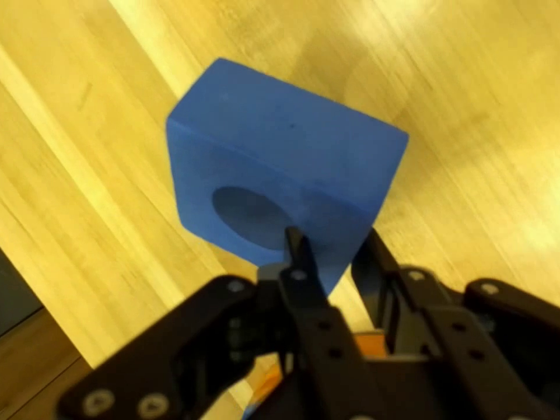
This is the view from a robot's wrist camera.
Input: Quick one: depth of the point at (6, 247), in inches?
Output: Approximately 16.2 in
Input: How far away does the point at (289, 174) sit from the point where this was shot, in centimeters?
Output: Approximately 14.2 cm
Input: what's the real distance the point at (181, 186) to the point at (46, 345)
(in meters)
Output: Approximately 2.521 m
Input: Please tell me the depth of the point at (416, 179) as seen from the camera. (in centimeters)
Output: Approximately 20.4 cm
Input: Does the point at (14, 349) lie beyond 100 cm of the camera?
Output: Yes
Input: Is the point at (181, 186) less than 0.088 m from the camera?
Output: No
